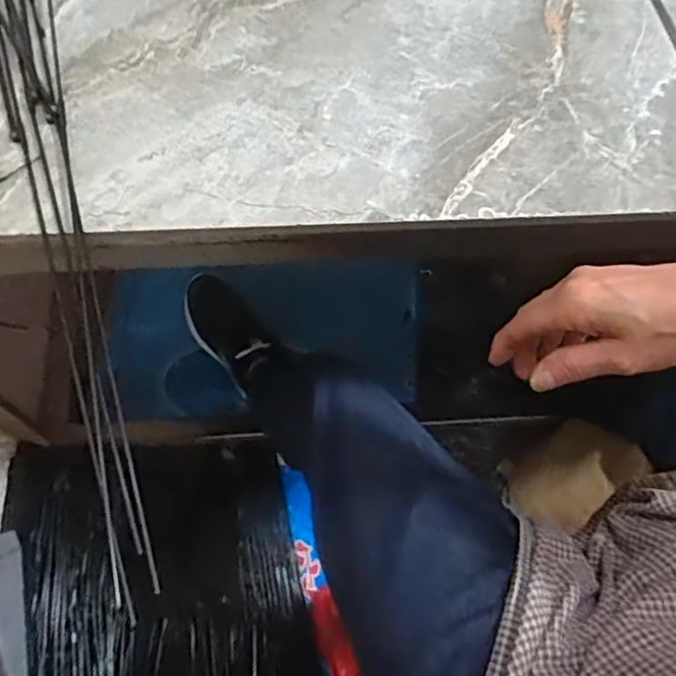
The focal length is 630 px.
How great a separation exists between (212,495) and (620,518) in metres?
0.595

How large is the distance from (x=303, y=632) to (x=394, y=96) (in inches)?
31.62

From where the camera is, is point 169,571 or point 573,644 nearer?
point 573,644

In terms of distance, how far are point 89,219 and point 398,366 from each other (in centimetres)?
83.2

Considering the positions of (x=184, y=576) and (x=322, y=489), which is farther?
(x=184, y=576)

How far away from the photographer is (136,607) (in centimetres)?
86.9

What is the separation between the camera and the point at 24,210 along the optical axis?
38.2cm

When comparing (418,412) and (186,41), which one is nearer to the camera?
(186,41)

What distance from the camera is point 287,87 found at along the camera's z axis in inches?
17.49

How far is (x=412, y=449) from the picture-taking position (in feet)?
1.909

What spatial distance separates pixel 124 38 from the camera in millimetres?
446

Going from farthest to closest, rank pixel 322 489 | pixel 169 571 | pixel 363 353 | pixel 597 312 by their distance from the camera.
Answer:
pixel 363 353 → pixel 169 571 → pixel 322 489 → pixel 597 312

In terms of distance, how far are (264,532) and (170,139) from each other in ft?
2.404

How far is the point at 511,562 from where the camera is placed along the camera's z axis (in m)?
0.529

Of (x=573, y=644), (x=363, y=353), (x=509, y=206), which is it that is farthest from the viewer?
(x=363, y=353)

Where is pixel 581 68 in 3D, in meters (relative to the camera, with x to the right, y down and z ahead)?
(0.186, -0.208, 0.480)

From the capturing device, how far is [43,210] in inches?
15.07

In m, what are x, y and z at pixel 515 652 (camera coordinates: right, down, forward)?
(0.119, 0.213, 0.465)

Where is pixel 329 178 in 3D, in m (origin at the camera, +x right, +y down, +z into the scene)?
(-0.006, -0.109, 0.419)

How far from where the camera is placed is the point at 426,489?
557 millimetres

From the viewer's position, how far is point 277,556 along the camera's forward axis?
0.998 meters

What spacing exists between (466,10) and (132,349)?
778 mm

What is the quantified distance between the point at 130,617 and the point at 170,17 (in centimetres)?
74.9
